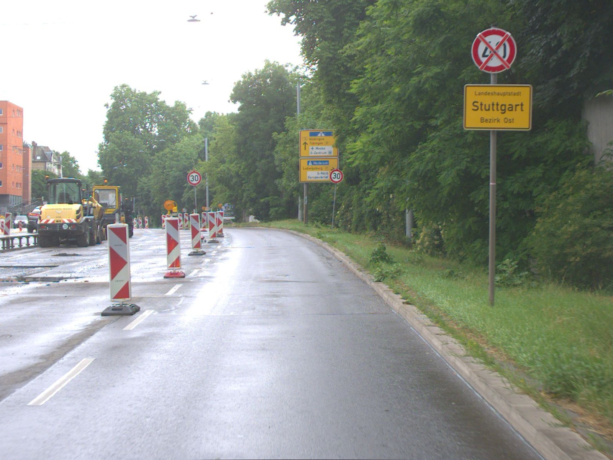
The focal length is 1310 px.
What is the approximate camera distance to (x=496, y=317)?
14.9 m

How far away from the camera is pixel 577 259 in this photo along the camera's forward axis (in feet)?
81.8

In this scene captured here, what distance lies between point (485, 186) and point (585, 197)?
6693 mm

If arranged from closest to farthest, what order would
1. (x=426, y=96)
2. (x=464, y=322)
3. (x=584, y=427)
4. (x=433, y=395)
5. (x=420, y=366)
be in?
(x=584, y=427) → (x=433, y=395) → (x=420, y=366) → (x=464, y=322) → (x=426, y=96)

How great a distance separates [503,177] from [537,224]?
1319 mm

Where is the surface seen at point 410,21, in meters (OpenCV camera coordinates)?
(2.64, -5.25, 33.26)

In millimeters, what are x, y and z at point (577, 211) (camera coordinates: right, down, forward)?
(5250, -356, 25533)

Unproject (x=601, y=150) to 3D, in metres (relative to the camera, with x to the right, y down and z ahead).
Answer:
(6.18, -1.65, 27.56)

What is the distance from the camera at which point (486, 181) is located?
2910 centimetres

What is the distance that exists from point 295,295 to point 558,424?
12784 millimetres

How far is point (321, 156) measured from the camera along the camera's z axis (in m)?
75.8

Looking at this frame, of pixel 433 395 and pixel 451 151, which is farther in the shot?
pixel 451 151

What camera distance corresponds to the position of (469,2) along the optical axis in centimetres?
3117

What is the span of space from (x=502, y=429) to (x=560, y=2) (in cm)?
1723

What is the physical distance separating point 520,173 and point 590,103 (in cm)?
274

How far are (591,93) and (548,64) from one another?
145 centimetres

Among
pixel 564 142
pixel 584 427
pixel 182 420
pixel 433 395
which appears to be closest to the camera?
pixel 584 427

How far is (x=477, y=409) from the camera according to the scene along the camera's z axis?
32.9ft

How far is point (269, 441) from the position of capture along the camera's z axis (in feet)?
28.3

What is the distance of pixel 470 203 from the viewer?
104ft

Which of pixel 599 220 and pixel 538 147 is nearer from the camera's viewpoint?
pixel 599 220

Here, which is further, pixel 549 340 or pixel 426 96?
pixel 426 96

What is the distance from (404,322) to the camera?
55.1 ft
